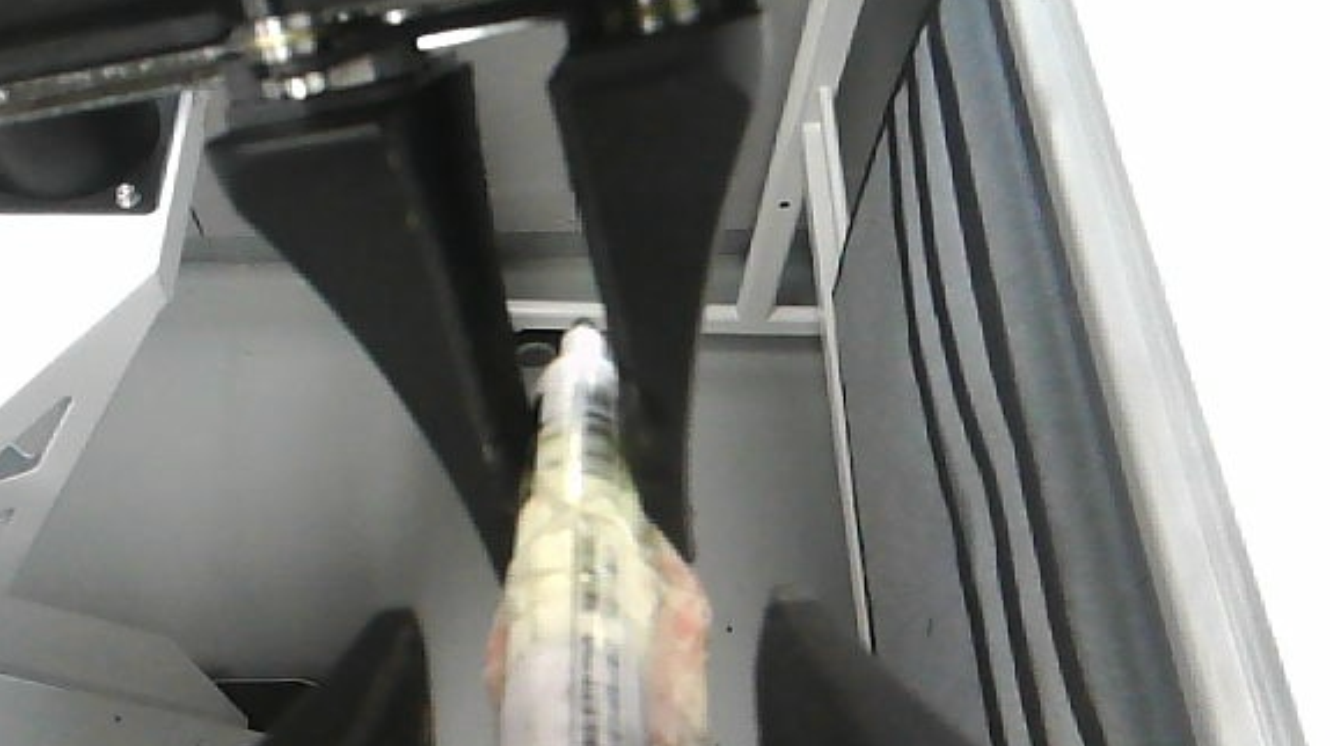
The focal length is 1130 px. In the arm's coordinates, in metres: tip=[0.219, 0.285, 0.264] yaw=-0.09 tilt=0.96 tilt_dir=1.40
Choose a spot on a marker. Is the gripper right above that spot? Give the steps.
Marker: pixel (589, 631)
Spot straight below the gripper: (604, 680)
Error right in the picture ≈ -0.002 m
Error up in the picture ≈ 0.001 m
Picture right, in the arm's axes = (cos(yaw), sin(yaw)) = (cos(-0.09), sin(-0.09)) = (0.996, -0.090)
Picture up, in the arm's axes = (-sin(yaw), cos(yaw)) = (0.090, 0.996)
Move = error right × picture right + error up × picture up = -0.002 × (0.996, -0.090) + 0.001 × (0.090, 0.996) = (-0.002, 0.001) m
New position = tip + move = (0.219, 0.285) + (-0.002, 0.001) = (0.217, 0.286) m
Length of the move = √((-0.002)² + 0.001²) = 0.002 m
Lined up (within 0.02 m)? 0.002 < 0.02, so yes
